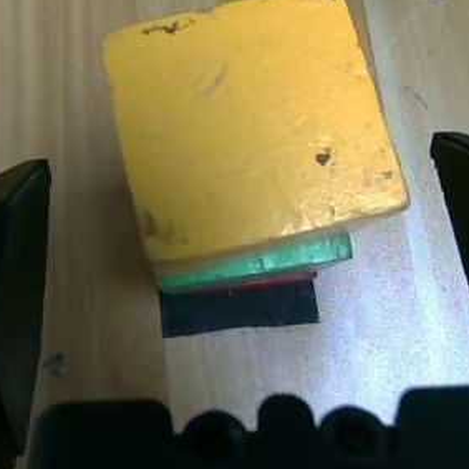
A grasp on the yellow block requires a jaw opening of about 2 inches.
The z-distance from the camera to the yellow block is 5 inches.
